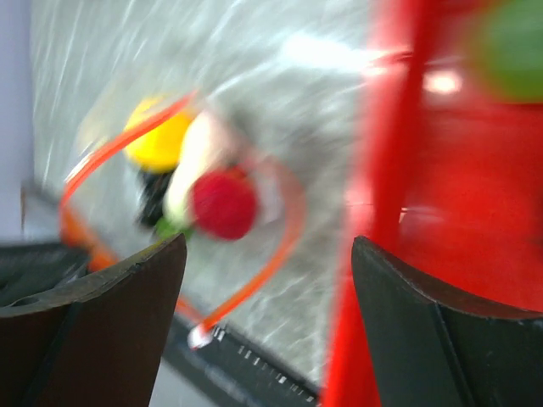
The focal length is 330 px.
Let me know whether the point at 244,142 is farther from the camera than 0.81 meters. True or false? -> false
Give the depth of the point at 349,136 relative to the camera. -> 0.296 meters from the camera.
Quick check: how far is the point at 358,348 from the point at 519,100? -> Best guess: 0.213 meters.
Measure the straight-line distance from the point at 364,256 to the point at 244,142. -> Straight line: 0.250 meters.
